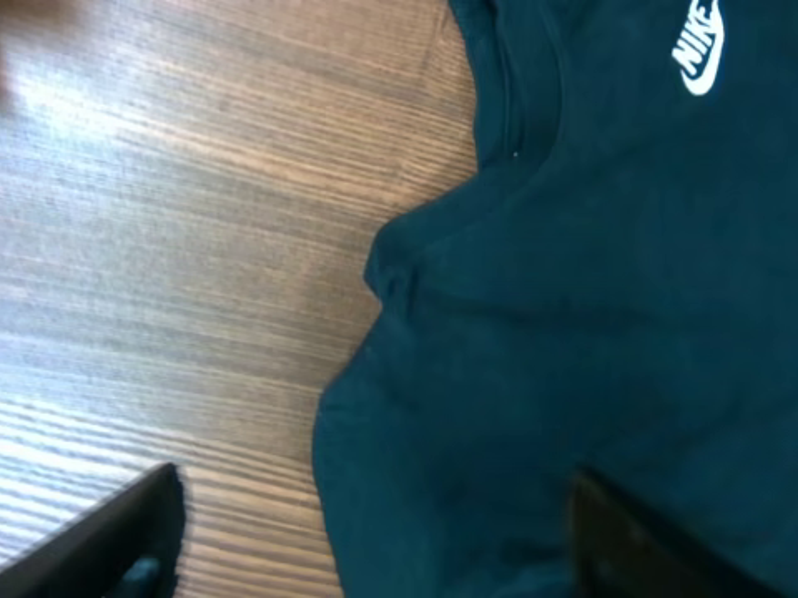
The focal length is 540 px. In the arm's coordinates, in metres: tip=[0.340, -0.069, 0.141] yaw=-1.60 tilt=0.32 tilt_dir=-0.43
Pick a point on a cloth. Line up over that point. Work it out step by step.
Cloth: pixel (642, 326)
Spot straight below the gripper: (335, 318)
Error right in the picture ≈ 0.149 m
Error up in the picture ≈ -0.006 m
Picture right, in the arm's axes = (cos(yaw), sin(yaw)) = (cos(-1.60), sin(-1.60)) = (-0.029, -1.000)
Picture up, in the arm's axes = (-sin(yaw), cos(yaw)) = (1.000, -0.029)
Move = error right × picture right + error up × picture up = 0.149 × (-0.029, -1.000) + (-0.006) × (1.000, -0.029) = (-0.010, -0.149) m
Goal = tip + move = (0.340, -0.069) + (-0.010, -0.149) = (0.330, -0.218) m
Distance to move = √((-0.010)² + (-0.149)²) = 0.149 m
Lined up already (within 0.02 m)? 0.149 ≥ 0.02, so no
